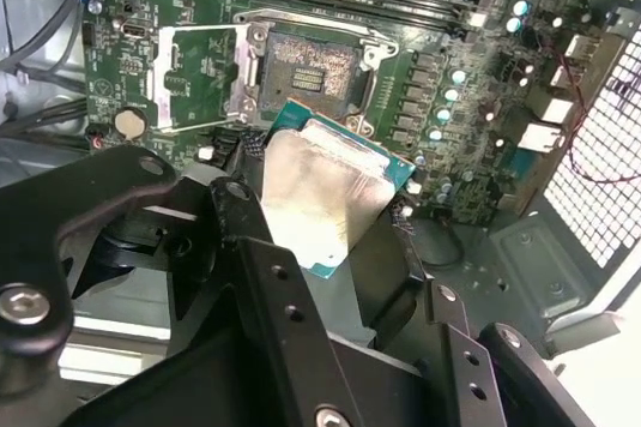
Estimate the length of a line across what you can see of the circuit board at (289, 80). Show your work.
Actual span ≈ 29.1 cm
Endpoints: (88, 80), (539, 80)
Span in pixels = 539 - 88 = 451 px
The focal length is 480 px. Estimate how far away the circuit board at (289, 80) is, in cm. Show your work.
Distance from the camera = focal length * actual span / span in pixels = 480 * 29.1 / 451 = 31.0 cm
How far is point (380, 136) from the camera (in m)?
0.328
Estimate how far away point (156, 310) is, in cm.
23.9
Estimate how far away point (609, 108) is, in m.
0.260
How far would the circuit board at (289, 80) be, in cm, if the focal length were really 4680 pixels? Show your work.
Distance from the camera = focal length * actual span / span in pixels = 4680 * 29.1 / 451 = 302.0 cm
